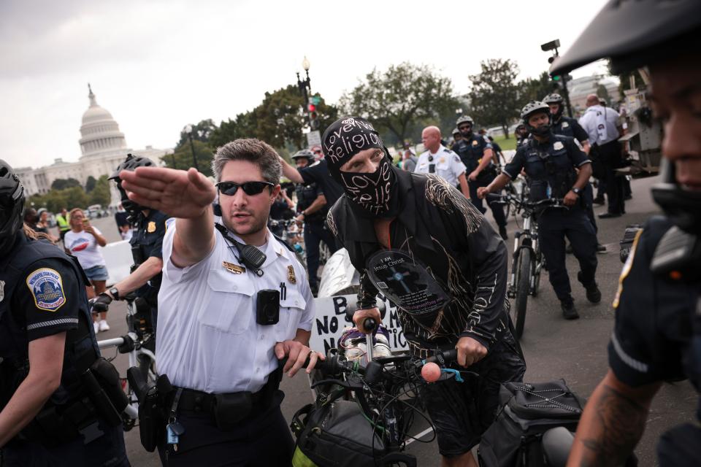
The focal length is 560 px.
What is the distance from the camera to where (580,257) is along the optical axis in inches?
248

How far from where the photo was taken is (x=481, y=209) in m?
11.1

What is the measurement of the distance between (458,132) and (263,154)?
37.8 ft

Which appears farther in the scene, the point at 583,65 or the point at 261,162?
the point at 261,162

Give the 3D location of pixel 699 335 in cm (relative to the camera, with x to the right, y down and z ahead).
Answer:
(64, 19, 103)

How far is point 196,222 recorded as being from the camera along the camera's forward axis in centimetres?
218

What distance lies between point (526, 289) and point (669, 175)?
5.13 metres

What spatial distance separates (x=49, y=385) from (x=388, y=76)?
206 feet

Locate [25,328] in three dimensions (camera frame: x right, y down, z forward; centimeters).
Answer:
(-145, 43, 251)

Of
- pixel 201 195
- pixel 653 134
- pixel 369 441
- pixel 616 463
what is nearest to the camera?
pixel 616 463

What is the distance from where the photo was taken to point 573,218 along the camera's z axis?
6.29 metres

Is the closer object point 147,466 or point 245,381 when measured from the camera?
point 245,381

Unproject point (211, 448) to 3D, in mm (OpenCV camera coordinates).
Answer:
(-619, 957, 2500)

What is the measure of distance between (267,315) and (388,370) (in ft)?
2.51

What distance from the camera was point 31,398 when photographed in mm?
2355

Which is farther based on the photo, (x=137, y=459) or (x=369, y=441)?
(x=137, y=459)

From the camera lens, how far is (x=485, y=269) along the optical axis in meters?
2.79

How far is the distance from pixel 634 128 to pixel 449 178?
14.4ft

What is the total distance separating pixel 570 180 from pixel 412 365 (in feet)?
14.8

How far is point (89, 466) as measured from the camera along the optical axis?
8.84 ft

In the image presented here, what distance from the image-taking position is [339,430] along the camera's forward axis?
2463mm

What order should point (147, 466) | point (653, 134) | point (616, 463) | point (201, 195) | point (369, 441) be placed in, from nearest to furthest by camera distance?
1. point (616, 463)
2. point (201, 195)
3. point (369, 441)
4. point (147, 466)
5. point (653, 134)

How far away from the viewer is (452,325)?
297 centimetres
